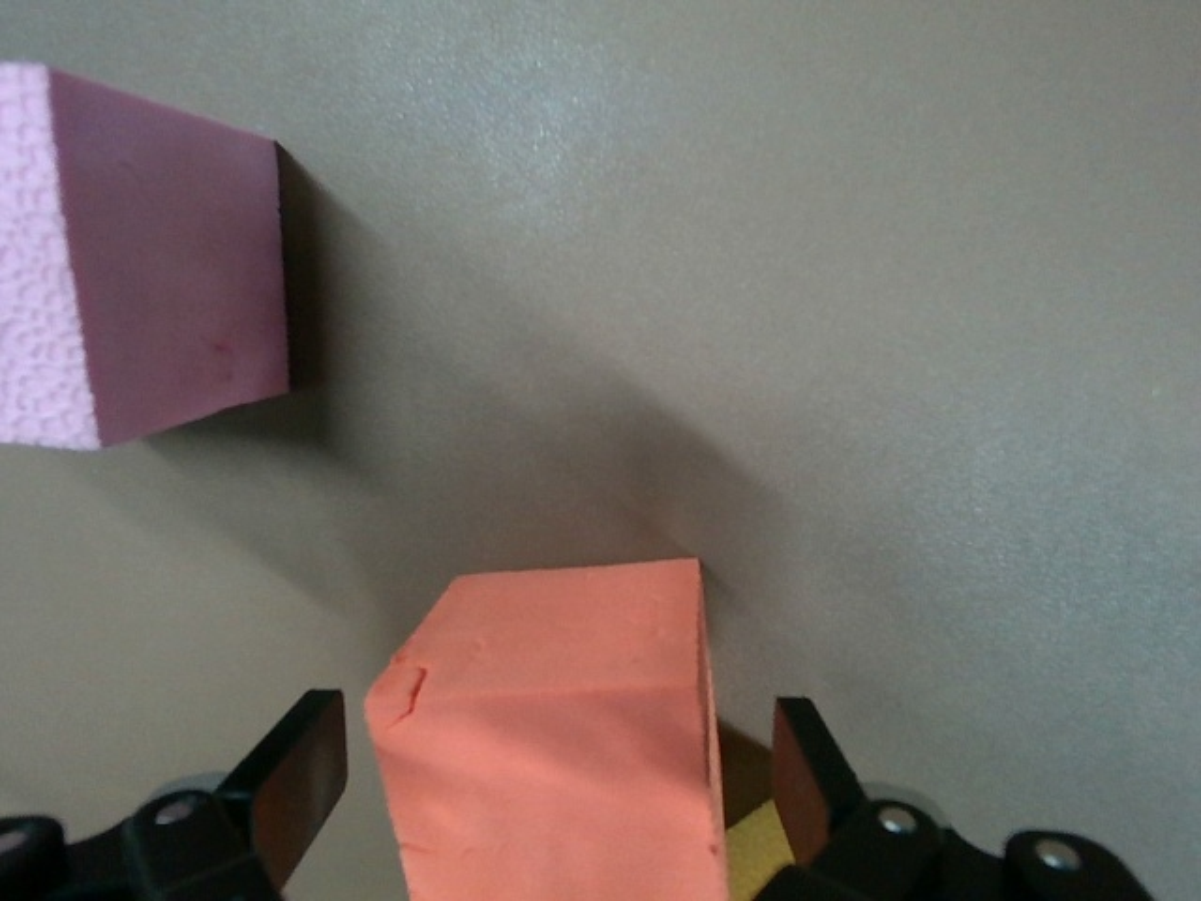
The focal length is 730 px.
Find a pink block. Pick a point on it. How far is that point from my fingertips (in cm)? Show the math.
Where the fingertips would meet: at (560, 733), depth ≈ 16.4 cm
Pink block: at (139, 207), depth ≈ 13.0 cm
Forward = object depth − fingertip depth = 13.0 − 16.4 = -3.4 cm
Right of the fingertips ≈ -7.4 cm
Down from the fingertips ≈ -10.7 cm
Total distance = √(forward² + right² + down²) = √((-3.4)² + (-7.4)² + (-10.7)²) = 13.4 cm
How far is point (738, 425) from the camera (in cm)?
17.1
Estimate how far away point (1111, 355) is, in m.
0.157
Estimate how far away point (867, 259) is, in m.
0.159
